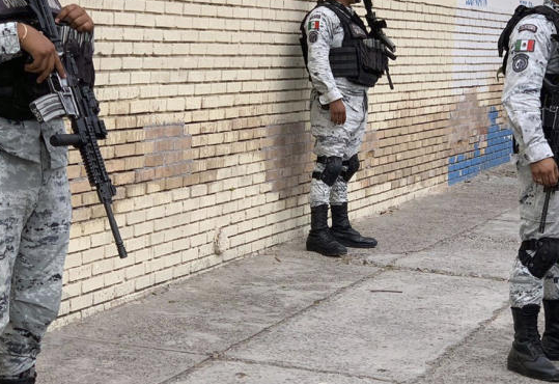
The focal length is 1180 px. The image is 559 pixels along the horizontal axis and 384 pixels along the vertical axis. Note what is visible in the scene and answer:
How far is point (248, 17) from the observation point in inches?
298

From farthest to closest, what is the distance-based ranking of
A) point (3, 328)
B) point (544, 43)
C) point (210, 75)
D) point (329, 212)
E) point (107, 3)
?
point (329, 212), point (210, 75), point (107, 3), point (544, 43), point (3, 328)

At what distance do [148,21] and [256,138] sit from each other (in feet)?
5.37

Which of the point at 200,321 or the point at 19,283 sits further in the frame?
the point at 200,321

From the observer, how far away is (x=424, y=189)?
11.0 meters

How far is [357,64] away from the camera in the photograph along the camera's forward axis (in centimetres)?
786

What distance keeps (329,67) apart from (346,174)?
87 centimetres

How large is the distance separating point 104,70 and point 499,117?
806 centimetres

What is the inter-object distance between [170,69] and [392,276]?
1944 millimetres

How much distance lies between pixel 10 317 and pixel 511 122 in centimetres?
235

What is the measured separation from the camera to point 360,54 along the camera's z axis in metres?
7.85

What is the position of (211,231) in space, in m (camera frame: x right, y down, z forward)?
(-0.42, 0.25, 7.29)

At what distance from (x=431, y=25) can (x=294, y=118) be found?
3.13 metres

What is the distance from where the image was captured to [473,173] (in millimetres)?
12431

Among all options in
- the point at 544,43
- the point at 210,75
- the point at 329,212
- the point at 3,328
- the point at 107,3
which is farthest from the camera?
the point at 329,212

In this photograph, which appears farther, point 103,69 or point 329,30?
point 329,30

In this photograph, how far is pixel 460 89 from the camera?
11939mm

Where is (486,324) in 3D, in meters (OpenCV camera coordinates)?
(1.10, 0.70, 6.23)

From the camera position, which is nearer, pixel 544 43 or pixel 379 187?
pixel 544 43

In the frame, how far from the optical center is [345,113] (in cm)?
782

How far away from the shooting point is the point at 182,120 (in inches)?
270

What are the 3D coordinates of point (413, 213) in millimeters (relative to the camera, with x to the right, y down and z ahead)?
(1143, 181, 10030)

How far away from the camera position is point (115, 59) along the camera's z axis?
240 inches
